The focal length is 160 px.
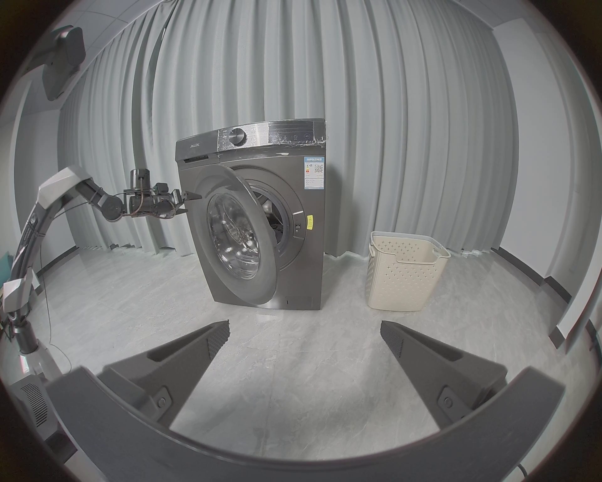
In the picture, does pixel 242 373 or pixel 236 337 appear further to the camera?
pixel 236 337

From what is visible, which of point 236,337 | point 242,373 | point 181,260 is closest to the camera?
point 242,373

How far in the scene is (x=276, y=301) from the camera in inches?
30.96

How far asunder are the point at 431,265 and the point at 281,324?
30.36 inches

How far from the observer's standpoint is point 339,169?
1.046 metres

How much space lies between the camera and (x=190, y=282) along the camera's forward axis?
39.82 inches

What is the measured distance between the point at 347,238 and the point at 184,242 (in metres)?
1.485

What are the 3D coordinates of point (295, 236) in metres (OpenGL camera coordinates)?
(-0.023, 0.016, -0.641)

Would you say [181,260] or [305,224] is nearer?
[305,224]

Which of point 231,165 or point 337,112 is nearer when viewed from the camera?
point 231,165

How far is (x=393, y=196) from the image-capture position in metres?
1.110

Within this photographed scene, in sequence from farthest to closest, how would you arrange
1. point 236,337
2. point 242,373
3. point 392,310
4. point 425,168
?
point 425,168
point 392,310
point 236,337
point 242,373

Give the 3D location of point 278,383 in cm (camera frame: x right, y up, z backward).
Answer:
(-8.4, -52.9, -47.8)

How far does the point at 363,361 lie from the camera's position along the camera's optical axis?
0.545 metres

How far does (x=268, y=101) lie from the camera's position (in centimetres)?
87.4

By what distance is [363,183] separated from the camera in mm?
1097

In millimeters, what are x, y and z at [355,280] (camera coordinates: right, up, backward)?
(363, -266, -1049)

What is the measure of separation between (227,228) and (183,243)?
3.503 feet

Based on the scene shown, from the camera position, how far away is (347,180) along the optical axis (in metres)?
1.086

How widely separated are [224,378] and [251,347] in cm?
17.8

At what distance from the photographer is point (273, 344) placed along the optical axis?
2.102 feet

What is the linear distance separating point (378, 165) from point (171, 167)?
160.9cm

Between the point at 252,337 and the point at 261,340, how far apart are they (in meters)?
0.045
